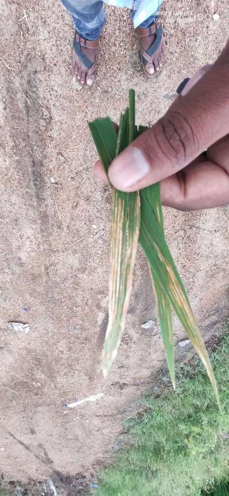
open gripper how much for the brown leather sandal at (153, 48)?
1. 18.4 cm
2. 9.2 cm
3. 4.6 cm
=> 2
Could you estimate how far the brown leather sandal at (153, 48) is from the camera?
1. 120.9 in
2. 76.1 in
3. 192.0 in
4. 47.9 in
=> 4
